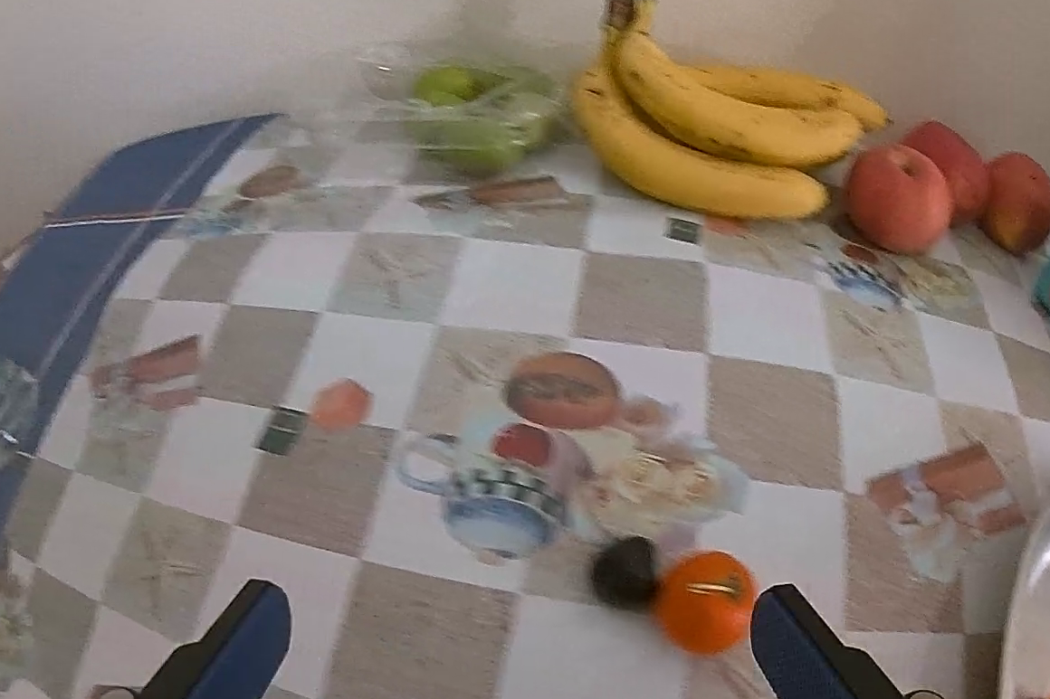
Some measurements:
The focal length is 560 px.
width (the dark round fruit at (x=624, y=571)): 2.3 cm
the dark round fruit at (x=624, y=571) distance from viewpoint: 18.8 cm
